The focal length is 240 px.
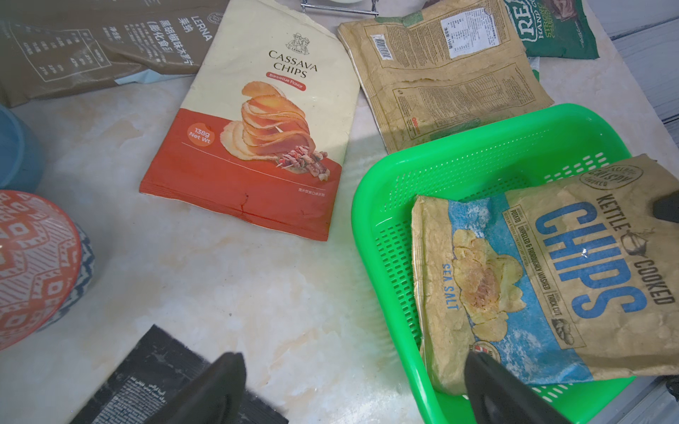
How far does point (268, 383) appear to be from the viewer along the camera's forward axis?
0.235 meters

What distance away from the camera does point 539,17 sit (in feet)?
1.439

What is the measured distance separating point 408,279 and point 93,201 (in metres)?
0.345

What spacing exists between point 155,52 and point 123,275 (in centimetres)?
23.1

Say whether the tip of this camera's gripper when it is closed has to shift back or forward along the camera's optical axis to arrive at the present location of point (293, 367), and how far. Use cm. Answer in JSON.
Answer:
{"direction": "forward", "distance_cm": 14.8}

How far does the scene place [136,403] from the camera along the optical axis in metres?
0.208

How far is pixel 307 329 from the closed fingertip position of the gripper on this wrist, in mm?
174

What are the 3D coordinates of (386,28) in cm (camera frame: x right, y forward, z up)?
(5.9, 35.4, 27.3)

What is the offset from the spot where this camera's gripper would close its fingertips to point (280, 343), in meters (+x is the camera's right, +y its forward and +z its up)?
(-0.069, 0.151, -0.066)

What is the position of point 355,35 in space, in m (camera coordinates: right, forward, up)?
(0.013, 0.338, 0.252)

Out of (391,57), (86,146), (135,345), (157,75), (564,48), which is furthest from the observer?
(564,48)

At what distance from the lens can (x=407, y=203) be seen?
0.948ft

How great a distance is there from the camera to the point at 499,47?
38.4 cm

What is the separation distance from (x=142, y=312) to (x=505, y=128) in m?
0.412

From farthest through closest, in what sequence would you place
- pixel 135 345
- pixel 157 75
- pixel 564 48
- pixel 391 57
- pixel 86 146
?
1. pixel 564 48
2. pixel 391 57
3. pixel 157 75
4. pixel 86 146
5. pixel 135 345

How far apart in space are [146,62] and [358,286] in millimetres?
335

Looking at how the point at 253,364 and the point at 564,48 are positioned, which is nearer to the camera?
the point at 253,364

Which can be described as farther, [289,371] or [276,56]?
[276,56]

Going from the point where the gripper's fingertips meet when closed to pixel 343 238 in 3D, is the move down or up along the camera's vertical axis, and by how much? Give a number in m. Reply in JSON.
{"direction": "up", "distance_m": 0.034}

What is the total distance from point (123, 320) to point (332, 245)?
0.212 m

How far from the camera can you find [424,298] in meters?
0.264

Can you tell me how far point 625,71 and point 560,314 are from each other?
617 mm

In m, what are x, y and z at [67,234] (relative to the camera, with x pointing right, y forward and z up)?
(-0.215, 0.182, -0.007)

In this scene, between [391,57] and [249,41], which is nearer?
[249,41]

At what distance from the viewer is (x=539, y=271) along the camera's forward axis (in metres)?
0.259

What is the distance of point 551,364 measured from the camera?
0.233 metres

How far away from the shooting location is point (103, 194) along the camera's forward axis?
0.243 m
